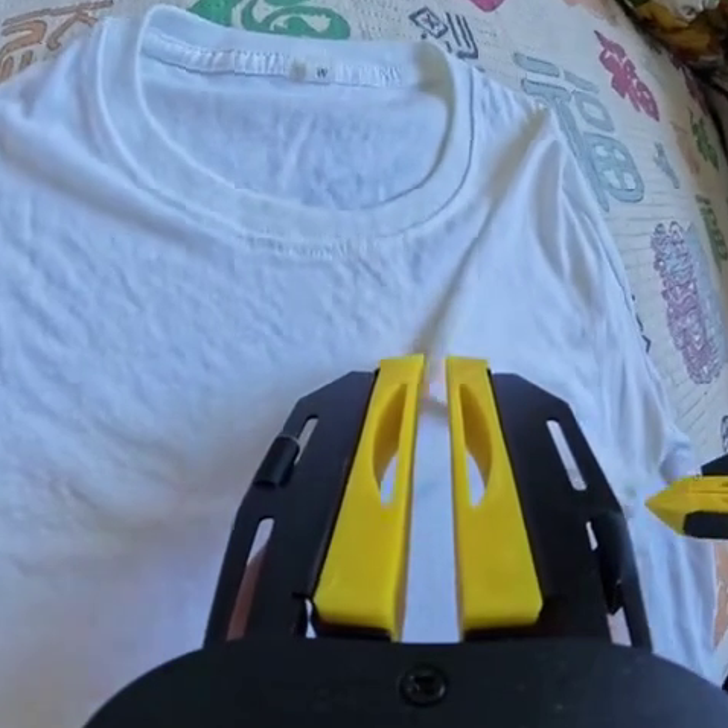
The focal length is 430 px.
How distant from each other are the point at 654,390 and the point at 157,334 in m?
0.357

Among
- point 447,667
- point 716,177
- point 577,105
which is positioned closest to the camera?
point 447,667

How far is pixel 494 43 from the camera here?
1.001 ft

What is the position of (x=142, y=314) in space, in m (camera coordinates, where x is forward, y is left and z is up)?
(0.175, 0.097, 0.020)

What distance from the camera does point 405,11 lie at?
0.267m

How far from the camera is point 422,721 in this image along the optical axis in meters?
0.043

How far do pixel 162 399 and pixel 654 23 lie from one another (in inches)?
37.82

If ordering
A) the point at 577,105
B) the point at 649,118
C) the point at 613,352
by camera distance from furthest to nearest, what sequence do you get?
1. the point at 649,118
2. the point at 577,105
3. the point at 613,352

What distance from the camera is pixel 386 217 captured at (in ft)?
0.746

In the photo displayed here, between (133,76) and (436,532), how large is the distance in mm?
284

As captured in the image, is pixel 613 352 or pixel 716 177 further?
pixel 716 177

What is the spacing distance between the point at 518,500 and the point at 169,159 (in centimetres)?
20.9

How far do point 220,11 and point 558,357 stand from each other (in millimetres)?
316

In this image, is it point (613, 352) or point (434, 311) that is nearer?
point (434, 311)

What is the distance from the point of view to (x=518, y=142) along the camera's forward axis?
286 mm

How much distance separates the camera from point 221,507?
17.7 cm

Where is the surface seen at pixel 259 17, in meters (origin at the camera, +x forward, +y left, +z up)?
(0.217, 0.076, 0.216)

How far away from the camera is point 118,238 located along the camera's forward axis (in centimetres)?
17.5

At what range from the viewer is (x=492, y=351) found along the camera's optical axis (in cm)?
24.2

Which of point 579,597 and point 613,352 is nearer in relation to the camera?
point 579,597

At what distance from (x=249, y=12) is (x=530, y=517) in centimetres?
30.7

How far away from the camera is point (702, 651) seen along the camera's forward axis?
1.013 ft

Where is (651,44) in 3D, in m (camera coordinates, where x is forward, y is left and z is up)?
(0.541, -0.513, 0.608)
